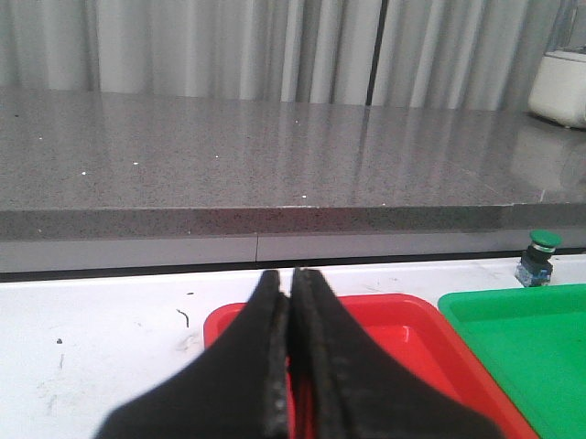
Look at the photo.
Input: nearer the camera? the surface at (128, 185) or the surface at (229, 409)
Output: the surface at (229, 409)
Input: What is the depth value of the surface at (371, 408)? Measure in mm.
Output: ~63 millimeters
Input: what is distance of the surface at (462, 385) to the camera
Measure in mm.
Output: ~437 millimeters
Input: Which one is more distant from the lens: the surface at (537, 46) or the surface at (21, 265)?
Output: the surface at (537, 46)
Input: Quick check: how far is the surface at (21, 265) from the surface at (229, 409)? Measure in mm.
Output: ~591 millimeters
